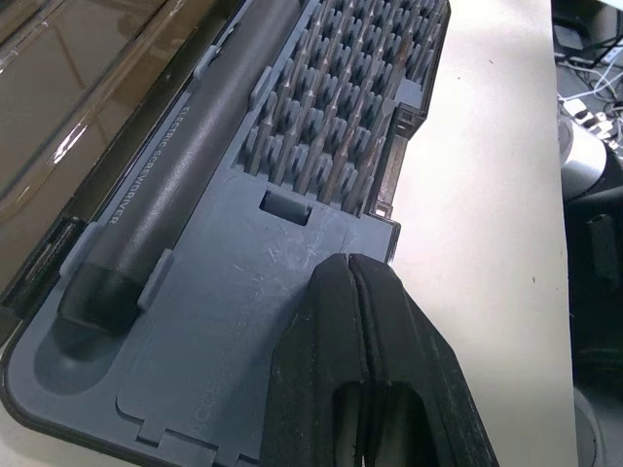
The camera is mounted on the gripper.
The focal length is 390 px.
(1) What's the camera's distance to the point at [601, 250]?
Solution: about 24.8 cm
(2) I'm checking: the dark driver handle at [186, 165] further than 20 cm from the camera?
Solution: no
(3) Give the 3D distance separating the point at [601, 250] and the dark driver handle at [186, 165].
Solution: about 26.8 cm
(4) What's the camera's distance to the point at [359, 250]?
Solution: about 10.7 cm
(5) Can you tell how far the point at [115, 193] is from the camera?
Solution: about 9.9 cm
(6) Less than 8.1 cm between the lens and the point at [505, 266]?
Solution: no
